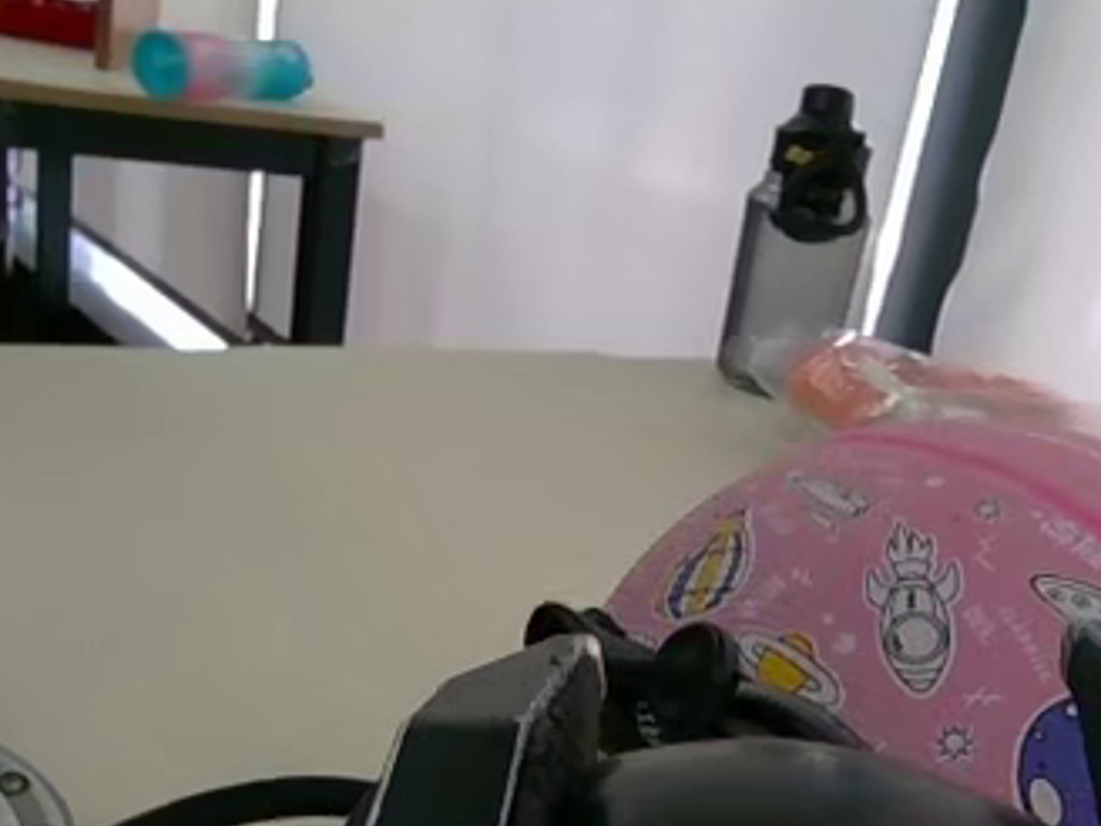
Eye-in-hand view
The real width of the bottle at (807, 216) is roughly 8 cm.
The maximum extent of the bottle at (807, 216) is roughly 22 cm.
